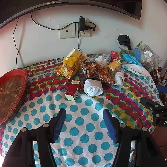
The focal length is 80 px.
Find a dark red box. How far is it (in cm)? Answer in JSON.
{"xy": [72, 89], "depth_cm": 23.9}
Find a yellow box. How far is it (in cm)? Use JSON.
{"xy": [114, 67], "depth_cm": 29.1}
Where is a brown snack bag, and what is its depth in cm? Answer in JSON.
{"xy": [98, 73], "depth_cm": 25.6}
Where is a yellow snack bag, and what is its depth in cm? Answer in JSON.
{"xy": [68, 67], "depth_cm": 29.0}
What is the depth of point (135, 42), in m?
0.46
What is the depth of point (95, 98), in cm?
25.8
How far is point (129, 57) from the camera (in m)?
0.41
